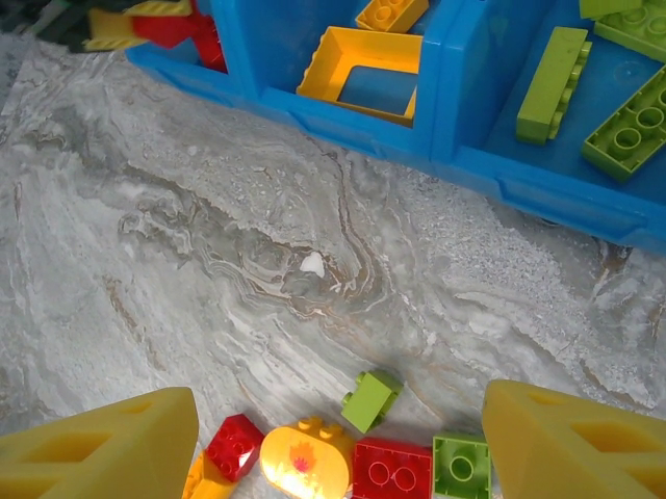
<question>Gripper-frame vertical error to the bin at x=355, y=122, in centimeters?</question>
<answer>Up by 3.4 centimeters</answer>
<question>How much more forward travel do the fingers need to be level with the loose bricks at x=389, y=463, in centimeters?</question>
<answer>9.6 centimeters</answer>
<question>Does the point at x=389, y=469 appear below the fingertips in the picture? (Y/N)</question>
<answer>Y</answer>
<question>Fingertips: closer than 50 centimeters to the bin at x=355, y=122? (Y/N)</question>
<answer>Y</answer>
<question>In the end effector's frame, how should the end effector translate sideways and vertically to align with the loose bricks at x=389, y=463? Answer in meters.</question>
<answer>Right by 0.033 meters / down by 0.149 meters</answer>
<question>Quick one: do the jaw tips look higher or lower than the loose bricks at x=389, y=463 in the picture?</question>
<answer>Higher</answer>
